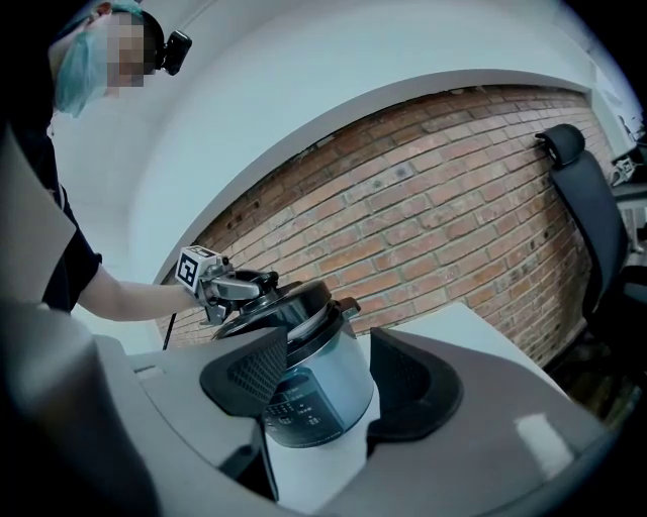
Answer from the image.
For my depth test, please say which of the lid and the spot at (431,313) is the farther object.
Answer: spot at (431,313)
What's the camera depth reading for the spot at (214,288), in cm? Just the number.
Answer: 24.1
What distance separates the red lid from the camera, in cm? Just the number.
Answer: Not in frame
